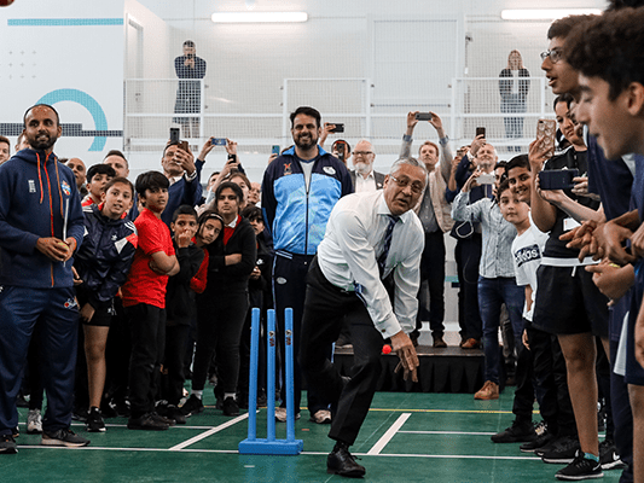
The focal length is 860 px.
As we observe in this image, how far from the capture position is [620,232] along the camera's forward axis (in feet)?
8.84

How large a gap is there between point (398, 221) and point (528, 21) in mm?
11941

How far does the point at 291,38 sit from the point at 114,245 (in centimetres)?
1120

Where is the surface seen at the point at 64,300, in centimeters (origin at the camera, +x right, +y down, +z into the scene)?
(-163, 37, 544)

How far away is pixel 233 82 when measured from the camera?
16136 mm

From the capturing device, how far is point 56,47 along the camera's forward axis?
14826mm

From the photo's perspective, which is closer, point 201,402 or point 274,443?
point 274,443

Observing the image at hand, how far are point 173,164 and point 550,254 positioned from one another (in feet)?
13.8

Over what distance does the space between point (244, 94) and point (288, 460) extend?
1176cm

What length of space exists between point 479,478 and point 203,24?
13.4 m

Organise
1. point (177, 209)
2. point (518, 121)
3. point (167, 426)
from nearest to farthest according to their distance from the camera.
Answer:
point (167, 426)
point (177, 209)
point (518, 121)

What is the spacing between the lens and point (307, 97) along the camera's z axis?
1523cm

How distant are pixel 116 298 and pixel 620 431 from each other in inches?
164

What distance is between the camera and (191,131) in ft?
46.4

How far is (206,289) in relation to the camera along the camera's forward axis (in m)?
6.89

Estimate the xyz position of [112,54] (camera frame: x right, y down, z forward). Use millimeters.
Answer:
(-3582, -3200, 14695)

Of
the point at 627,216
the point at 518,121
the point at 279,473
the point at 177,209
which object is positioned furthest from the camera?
the point at 518,121

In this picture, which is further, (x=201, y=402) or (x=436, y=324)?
(x=436, y=324)

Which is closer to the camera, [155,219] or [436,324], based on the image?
[155,219]

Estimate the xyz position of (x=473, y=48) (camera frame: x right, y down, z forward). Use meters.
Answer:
(2.71, -3.46, 15.36)

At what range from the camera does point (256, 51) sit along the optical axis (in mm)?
16336

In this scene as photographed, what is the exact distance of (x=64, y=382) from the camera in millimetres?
5440

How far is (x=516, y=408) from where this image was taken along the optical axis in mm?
5777
